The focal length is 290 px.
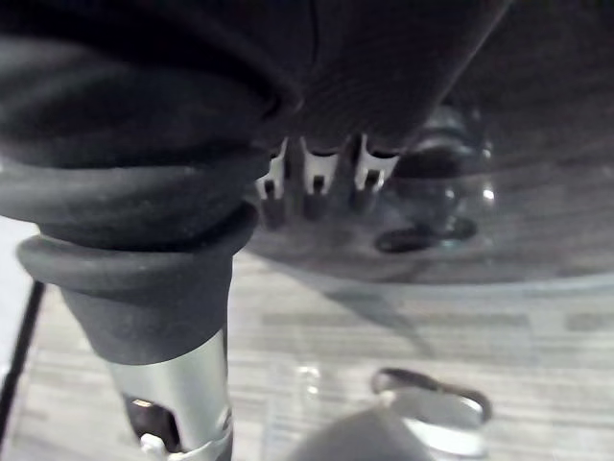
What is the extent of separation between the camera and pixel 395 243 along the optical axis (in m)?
0.242

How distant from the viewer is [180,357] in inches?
2.83

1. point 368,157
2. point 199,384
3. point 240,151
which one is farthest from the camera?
point 368,157

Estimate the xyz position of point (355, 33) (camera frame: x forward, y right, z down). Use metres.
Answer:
(0.059, 0.011, -0.043)

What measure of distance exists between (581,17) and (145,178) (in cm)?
25.9

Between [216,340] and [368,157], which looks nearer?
[216,340]

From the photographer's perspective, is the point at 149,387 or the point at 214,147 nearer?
the point at 214,147

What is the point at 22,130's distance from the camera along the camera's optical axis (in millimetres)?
38

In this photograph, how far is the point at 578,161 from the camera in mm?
195

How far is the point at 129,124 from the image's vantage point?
0.042 metres

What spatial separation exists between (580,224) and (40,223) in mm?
281

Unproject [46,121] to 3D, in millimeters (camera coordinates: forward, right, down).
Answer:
(38, -33, -16)

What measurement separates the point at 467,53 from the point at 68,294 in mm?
105

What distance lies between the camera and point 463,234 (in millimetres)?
220

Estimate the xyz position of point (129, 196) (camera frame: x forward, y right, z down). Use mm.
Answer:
(45, -26, -7)

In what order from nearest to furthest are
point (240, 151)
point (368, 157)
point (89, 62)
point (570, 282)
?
point (89, 62)
point (240, 151)
point (368, 157)
point (570, 282)

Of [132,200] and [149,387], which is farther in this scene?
[149,387]

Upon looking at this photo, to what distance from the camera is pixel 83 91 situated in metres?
0.036

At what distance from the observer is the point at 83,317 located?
0.066 metres

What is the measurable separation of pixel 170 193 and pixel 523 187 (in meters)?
0.243

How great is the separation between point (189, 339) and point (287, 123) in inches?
2.28

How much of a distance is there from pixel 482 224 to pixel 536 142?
0.064 metres

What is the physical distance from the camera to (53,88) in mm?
35
